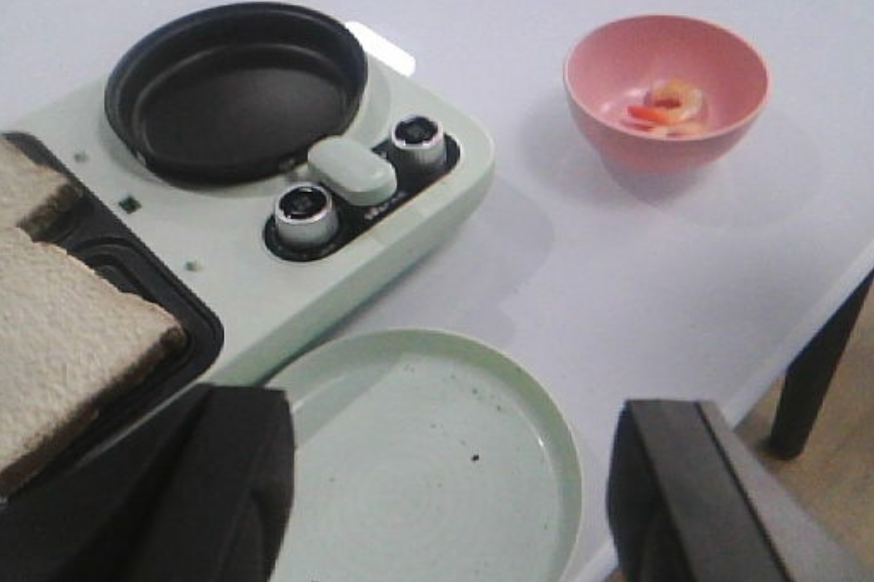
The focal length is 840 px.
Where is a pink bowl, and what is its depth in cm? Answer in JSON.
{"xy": [611, 72], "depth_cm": 60.7}
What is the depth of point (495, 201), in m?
0.57
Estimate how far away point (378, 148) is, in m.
0.51
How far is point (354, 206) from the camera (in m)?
0.48
